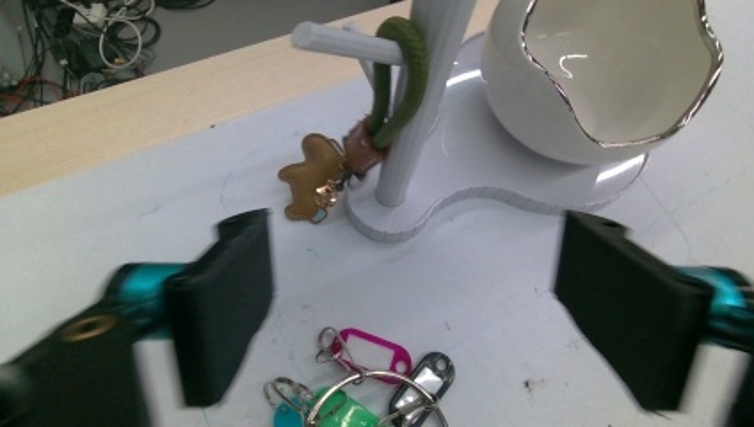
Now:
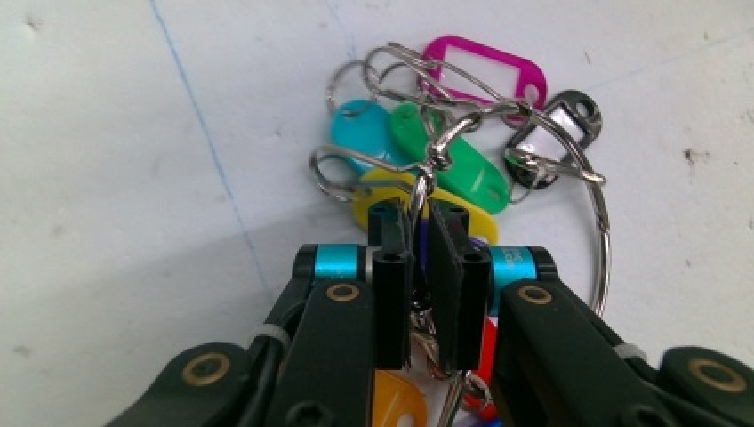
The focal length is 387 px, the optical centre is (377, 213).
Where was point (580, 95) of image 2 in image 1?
[439, 355]
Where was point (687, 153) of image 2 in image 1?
[526, 383]
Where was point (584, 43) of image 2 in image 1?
[443, 315]
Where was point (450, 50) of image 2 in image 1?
[350, 338]
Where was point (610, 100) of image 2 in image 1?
[465, 353]
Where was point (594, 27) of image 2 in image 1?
[451, 302]
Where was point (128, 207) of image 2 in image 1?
out of view
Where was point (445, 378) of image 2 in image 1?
out of view
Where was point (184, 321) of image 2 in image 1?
out of view
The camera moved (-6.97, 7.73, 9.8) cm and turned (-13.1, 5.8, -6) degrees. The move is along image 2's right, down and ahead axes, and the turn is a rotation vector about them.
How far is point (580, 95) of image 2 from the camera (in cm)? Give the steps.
Match in image 1: (439, 355)
Lens distortion: small
Corrected for the turn = (439, 355) rotated by (13.1, -5.8, 6) degrees = (387, 263)
Disparity in x = 387 - 580 = -193 px
Pixels from centre = 387 - 377 = 10 px
Depth = (focal length × move right - pixels from centre × move ahead) / disparity = (387 × (-6.97) - 10 × 9.8) / (-193) = (-2697.39 - 98) / (-193) = -2795.39 / (-193) = 14.5 cm
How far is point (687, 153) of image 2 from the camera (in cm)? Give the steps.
Match in image 1: (526, 383)
Lens distortion: small
Corrected for the turn = (526, 383) rotated by (13.1, -5.8, 6) degrees = (462, 293)
Disparity in x = 462 - 687 = -225 px
Pixels from centre = 462 - 377 = 85 px
Depth = (focal length × move right - pixels from centre × move ahead) / disparity = (387 × (-6.97) - 85 × 9.8) / (-225) = (-2697.39 - 833) / (-225) = -3530.39 / (-225) = 15.7 cm
